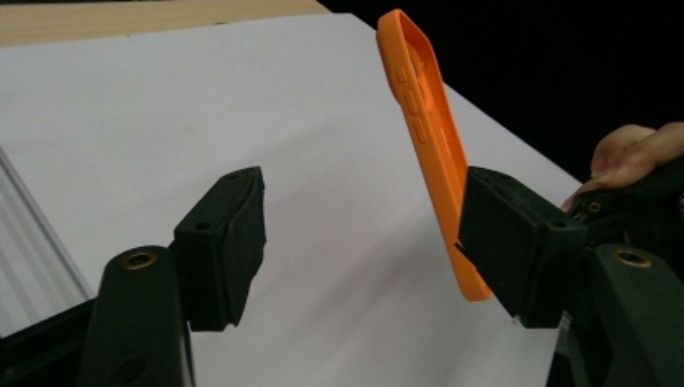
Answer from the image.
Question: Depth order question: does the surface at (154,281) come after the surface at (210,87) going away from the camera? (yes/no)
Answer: no

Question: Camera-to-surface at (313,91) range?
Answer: 41.7cm

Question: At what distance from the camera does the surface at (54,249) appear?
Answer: 20.6cm

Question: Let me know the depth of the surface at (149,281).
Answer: 6.4cm

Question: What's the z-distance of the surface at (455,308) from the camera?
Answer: 29.0cm

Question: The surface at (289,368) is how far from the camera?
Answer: 21.3cm

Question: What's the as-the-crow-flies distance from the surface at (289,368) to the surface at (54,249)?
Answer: 15.8cm

